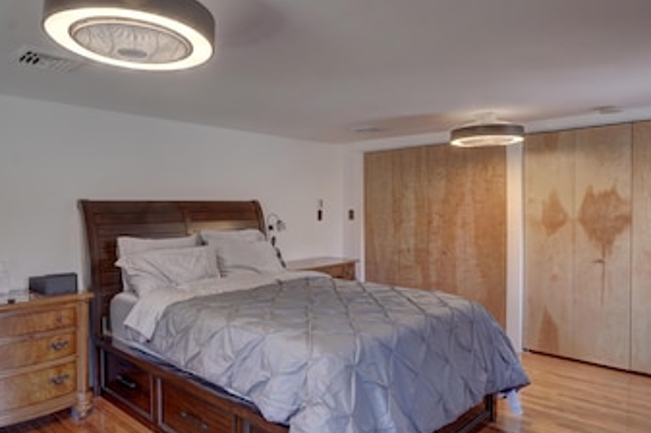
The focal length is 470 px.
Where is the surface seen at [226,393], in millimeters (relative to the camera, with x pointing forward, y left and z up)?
(2430, 531, -936)

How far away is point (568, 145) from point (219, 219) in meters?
3.36

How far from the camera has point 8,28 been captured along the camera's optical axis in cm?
209

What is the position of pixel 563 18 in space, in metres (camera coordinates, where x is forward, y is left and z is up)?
(2.21, -1.05, 0.88)

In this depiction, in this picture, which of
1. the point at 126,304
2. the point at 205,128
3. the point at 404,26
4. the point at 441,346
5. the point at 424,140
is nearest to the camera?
the point at 404,26

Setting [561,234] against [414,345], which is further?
[561,234]

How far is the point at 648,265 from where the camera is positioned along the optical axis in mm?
4225

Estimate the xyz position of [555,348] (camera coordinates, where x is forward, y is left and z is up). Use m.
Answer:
(4.72, -2.18, -1.28)

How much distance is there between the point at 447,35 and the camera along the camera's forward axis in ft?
7.81

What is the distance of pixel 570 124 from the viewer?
15.1ft

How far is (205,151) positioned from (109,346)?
2.05 metres

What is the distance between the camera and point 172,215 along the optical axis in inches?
162

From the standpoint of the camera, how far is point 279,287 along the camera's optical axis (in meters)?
3.55

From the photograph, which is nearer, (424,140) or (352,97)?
(352,97)

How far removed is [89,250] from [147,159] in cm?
98

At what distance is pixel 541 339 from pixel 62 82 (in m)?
4.74

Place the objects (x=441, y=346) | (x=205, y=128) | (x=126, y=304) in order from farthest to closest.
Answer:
1. (x=205, y=128)
2. (x=126, y=304)
3. (x=441, y=346)

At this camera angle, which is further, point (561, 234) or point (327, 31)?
point (561, 234)

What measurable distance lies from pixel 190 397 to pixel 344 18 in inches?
85.8

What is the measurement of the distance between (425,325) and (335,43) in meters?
1.57

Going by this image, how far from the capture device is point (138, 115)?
398cm

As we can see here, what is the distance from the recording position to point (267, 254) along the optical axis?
4.31 metres

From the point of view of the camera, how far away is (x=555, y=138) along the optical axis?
184 inches
